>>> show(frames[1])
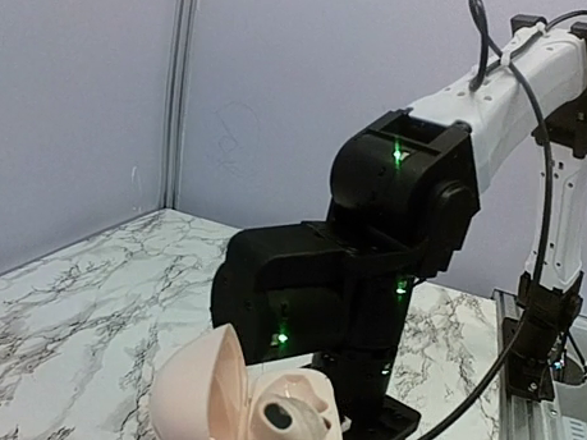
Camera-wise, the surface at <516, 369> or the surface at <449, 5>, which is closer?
The surface at <516, 369>
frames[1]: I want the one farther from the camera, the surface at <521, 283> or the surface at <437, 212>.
The surface at <521, 283>
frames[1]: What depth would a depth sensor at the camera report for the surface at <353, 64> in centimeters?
75.0cm
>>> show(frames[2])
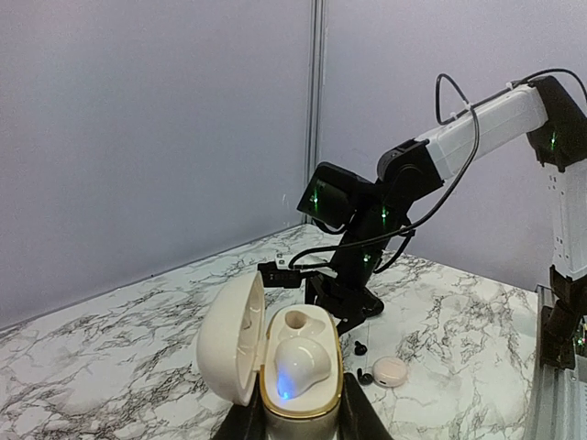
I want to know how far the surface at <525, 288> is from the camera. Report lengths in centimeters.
62.1cm
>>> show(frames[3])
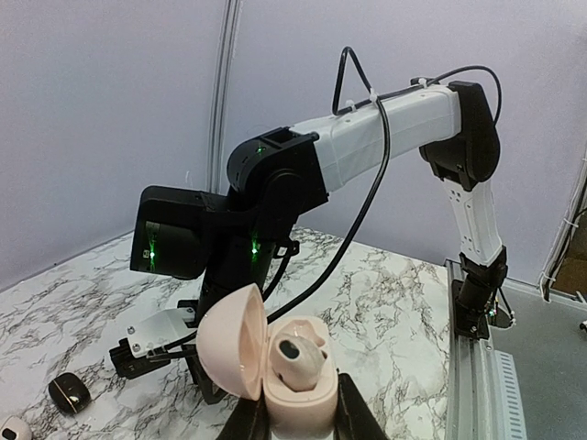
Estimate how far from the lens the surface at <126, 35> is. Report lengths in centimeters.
51.2cm
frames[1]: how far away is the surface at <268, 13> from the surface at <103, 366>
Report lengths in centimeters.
69.2cm
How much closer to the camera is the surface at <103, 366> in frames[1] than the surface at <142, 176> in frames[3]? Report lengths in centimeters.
26.6cm
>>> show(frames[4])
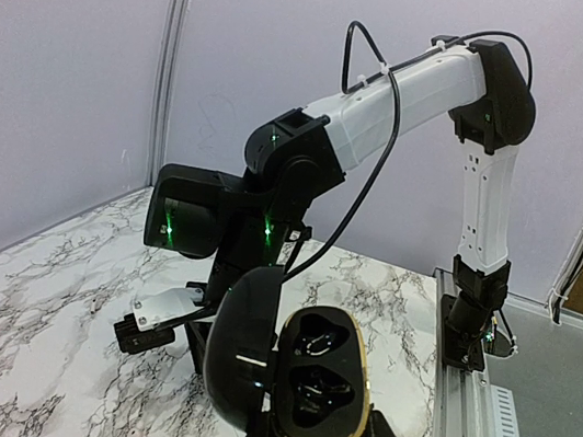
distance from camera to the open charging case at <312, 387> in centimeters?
7.9cm
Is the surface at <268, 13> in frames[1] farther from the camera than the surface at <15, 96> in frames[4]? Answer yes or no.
Yes
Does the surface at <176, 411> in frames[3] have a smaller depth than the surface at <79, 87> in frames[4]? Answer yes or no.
Yes
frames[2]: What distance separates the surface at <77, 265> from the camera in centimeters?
49.9cm
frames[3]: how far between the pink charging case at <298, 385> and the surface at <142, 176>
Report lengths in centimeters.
74.6cm
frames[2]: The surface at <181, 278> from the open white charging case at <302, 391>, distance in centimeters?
59.8cm
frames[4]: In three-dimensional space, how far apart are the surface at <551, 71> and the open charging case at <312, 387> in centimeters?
74.8cm
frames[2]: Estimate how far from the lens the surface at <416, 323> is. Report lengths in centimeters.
48.9cm
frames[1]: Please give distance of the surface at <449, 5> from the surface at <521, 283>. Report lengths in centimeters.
47.5cm
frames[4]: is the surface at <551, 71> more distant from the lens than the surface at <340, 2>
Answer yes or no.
No
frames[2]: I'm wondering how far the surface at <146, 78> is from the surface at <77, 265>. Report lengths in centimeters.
39.6cm
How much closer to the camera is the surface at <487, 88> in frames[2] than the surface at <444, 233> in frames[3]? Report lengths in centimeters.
14.2cm
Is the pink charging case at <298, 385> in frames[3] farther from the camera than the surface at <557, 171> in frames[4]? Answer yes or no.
No
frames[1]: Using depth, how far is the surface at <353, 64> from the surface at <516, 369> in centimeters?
57.2cm
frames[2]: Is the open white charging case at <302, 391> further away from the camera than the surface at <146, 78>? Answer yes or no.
No
